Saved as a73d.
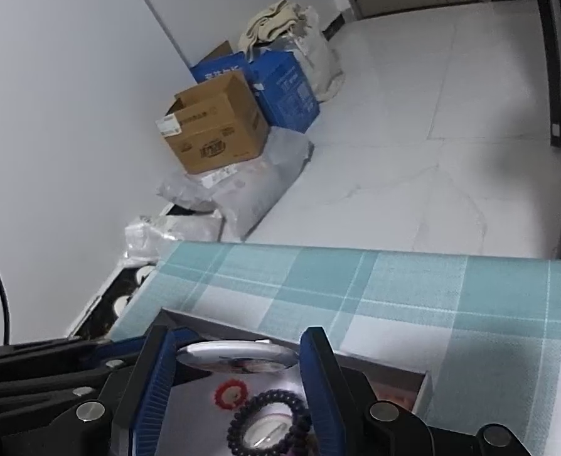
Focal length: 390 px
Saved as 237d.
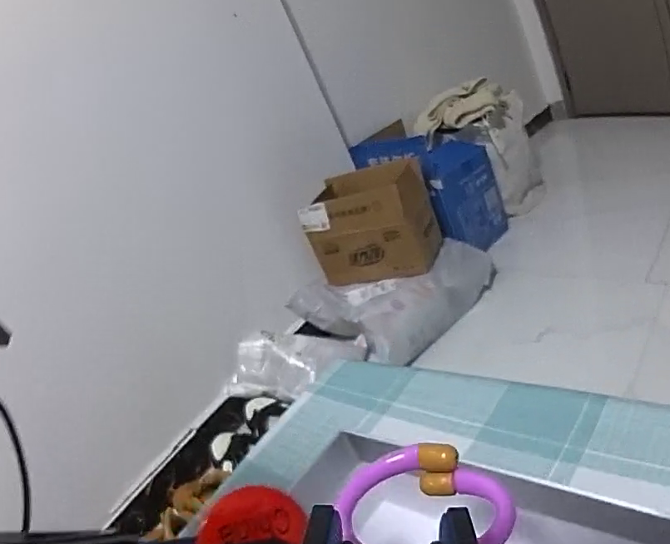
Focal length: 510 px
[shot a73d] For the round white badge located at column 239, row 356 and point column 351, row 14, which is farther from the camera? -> Point column 351, row 14.
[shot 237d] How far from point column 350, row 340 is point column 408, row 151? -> 50.0 centimetres.
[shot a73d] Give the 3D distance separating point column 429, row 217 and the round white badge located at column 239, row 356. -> 82.9 centimetres.
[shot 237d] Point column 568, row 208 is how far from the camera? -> 143.8 centimetres.
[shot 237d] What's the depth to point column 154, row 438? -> 102.7 centimetres.
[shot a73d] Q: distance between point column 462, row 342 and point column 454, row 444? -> 16.4 centimetres.
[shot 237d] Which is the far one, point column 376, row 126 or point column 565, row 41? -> Point column 565, row 41.
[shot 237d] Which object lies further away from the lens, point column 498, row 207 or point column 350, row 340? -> Point column 498, row 207.
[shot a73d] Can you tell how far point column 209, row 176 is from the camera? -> 115.1 centimetres.
